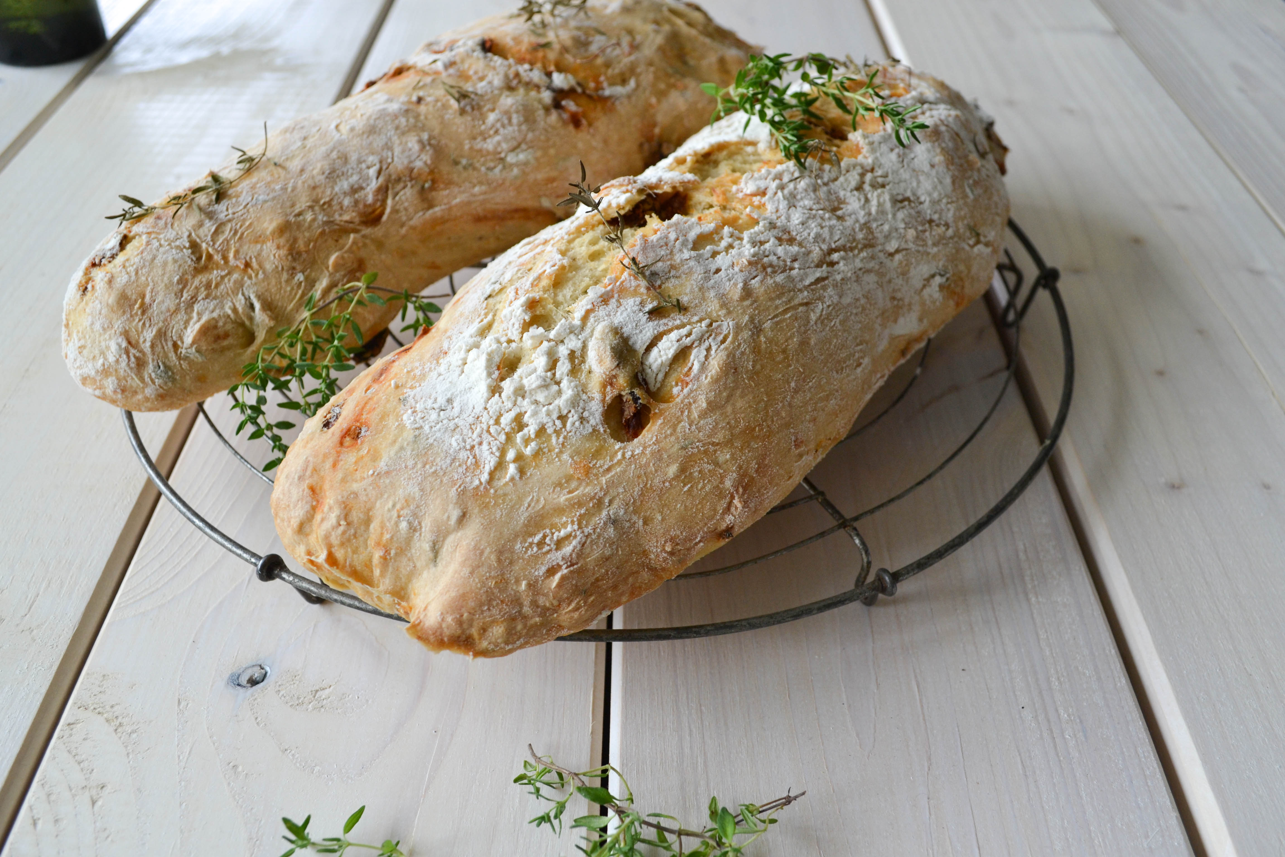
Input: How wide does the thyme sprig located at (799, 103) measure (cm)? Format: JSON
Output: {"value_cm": 4.1}
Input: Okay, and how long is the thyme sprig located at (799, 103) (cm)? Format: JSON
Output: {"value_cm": 8.3}
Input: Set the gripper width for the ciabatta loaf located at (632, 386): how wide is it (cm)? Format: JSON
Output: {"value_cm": 11.0}
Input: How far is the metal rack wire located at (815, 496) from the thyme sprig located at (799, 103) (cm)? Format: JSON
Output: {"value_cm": 14.3}
